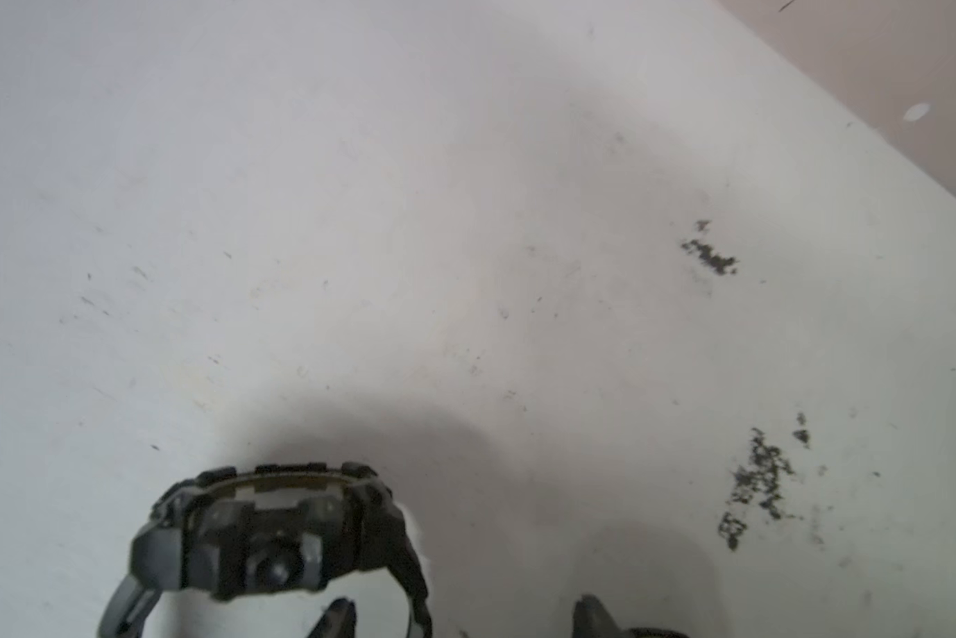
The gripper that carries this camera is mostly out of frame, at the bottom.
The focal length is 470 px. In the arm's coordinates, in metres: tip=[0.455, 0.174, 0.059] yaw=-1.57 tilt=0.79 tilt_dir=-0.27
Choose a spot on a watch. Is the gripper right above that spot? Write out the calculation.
Watch: at (227, 543)
Spot straight below the gripper: (423, 582)
Gap right in the picture ≈ -0.047 m
Gap up in the picture ≈ 0.014 m
Picture right, in the arm's axes = (cos(yaw), sin(yaw)) = (cos(-1.57), sin(-1.57)) = (0.001, -1.000)
Picture up, in the arm's axes = (-sin(yaw), cos(yaw)) = (1.000, 0.001)
Move = gap right × picture right + gap up × picture up = -0.047 × (0.001, -1.000) + 0.014 × (1.000, 0.001) = (0.014, 0.047) m
Goal = tip + move = (0.455, 0.174) + (0.014, 0.047) = (0.469, 0.221) m
Length of the move = √(0.014² + 0.047²) = 0.049 m
Lined up (within 0.02 m)? 0.049 ≥ 0.02, so no
